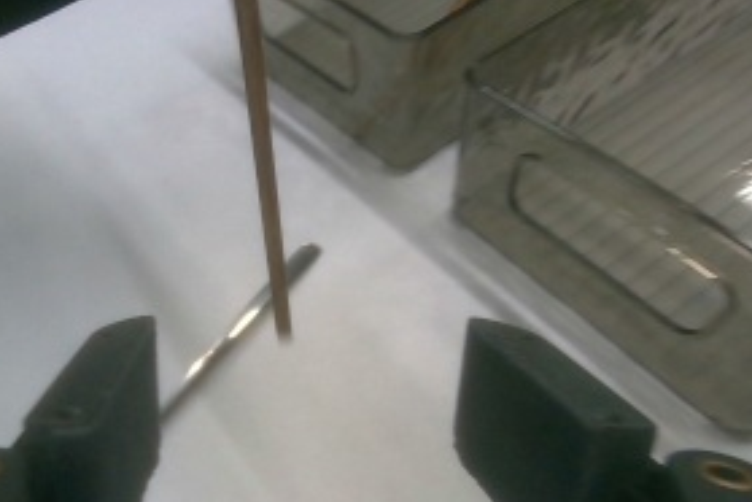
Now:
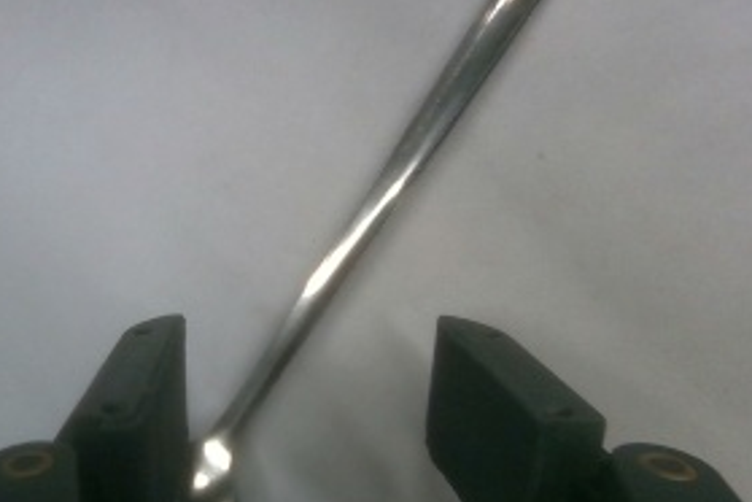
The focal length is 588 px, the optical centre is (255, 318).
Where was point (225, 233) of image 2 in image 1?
hidden
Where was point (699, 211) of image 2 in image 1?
[365, 362]
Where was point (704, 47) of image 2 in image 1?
[373, 292]
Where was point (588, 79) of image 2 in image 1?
[322, 303]
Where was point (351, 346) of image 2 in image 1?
[197, 419]
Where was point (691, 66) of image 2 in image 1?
[367, 300]
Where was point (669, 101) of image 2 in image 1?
[356, 314]
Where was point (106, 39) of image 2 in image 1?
[106, 276]
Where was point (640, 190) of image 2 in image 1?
[339, 352]
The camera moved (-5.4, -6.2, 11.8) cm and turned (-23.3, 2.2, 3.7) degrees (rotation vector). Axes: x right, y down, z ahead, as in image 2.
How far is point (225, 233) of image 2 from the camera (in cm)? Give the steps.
In image 1: hidden, so can't triangulate
Estimated depth ≈ 13.0 cm
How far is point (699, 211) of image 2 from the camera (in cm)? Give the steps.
In image 1: (365, 362)
Lens distortion: small
With the camera's turn undone = (365, 362) rotated by (23.3, -2.2, -3.7) degrees = (342, 109)
Parallax in x = 342 - 699 = -357 px
Pixels from centre = 342 - 255 = 87 px
Depth = (focal length × move right - pixels from centre × move ahead) / parallax = (588 × (-5.4) - 87 × 11.8) / (-357) = (-3175.2 - 1026.6) / (-357) = -4201.8 / (-357) = 11.8 cm
